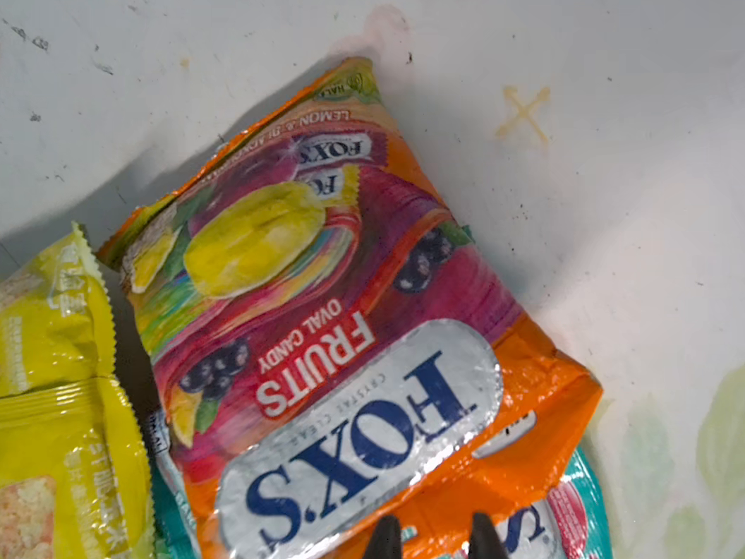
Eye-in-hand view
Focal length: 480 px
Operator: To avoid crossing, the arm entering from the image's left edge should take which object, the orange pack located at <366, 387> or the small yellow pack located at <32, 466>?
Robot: the small yellow pack
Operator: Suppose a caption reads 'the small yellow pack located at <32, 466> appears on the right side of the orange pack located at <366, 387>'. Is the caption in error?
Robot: yes
